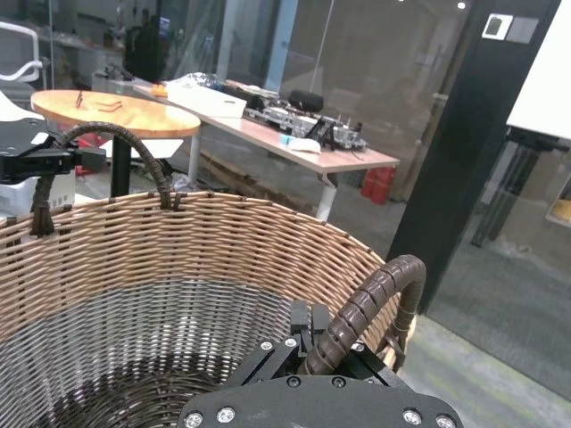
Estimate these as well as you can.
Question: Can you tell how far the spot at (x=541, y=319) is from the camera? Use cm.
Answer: 149.6 cm.

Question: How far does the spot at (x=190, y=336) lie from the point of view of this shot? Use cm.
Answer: 42.5 cm.

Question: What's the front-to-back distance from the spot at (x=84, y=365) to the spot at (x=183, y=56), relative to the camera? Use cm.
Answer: 268.6 cm.

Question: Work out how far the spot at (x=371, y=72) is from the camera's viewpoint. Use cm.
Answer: 182.8 cm.

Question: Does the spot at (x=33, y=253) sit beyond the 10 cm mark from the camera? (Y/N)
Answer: Y.

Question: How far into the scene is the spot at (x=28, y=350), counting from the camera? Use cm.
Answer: 32.0 cm.

